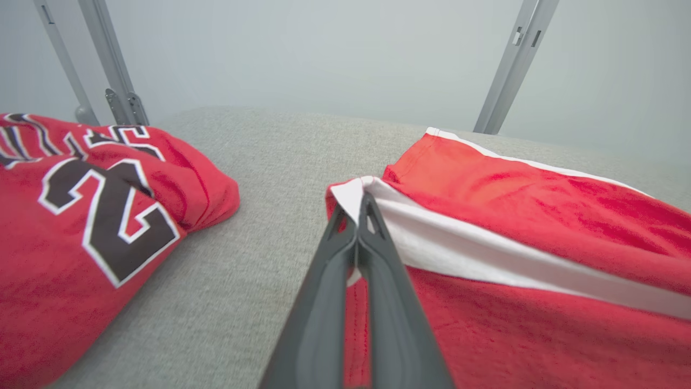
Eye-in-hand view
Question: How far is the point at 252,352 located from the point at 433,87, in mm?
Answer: 680mm

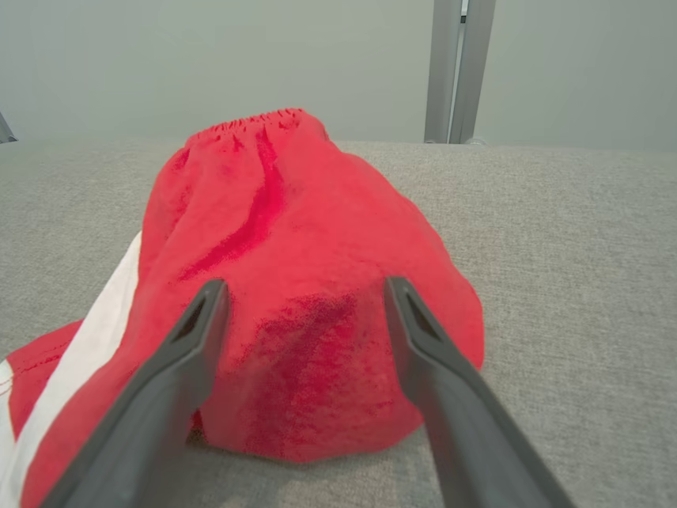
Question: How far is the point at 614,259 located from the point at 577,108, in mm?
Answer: 459mm

